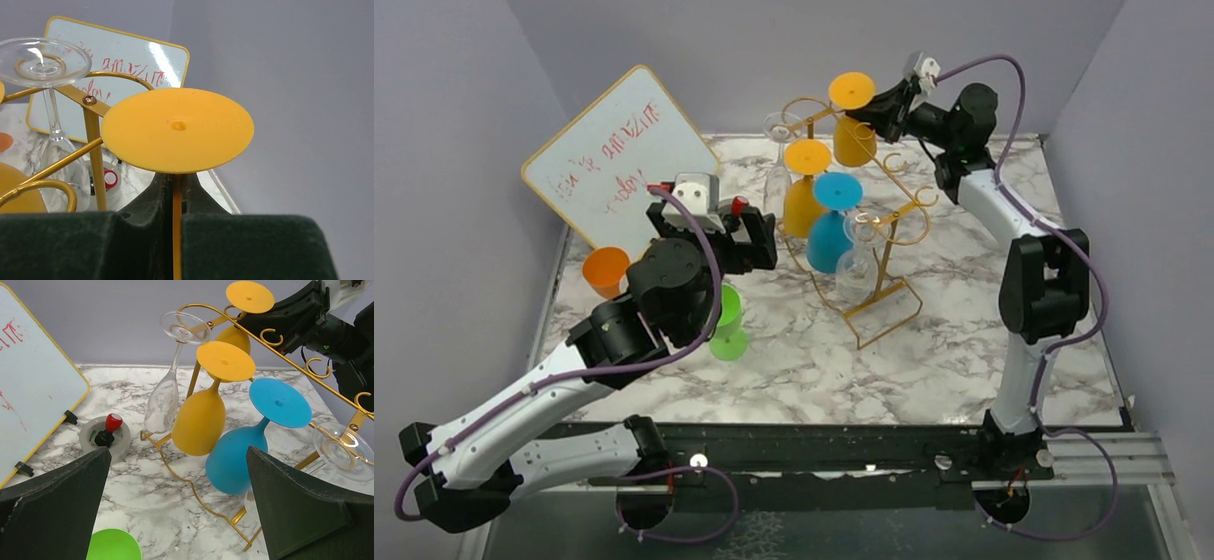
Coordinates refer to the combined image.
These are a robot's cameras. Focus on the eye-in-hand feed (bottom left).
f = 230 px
<question>Determine how far the end effector tips are from the red-knobbed grey disc near x=106, y=438. Reply in plain English.</question>
<answer>The straight-line distance between the gripper tips and the red-knobbed grey disc near x=106, y=438 is 41.0 cm.</answer>
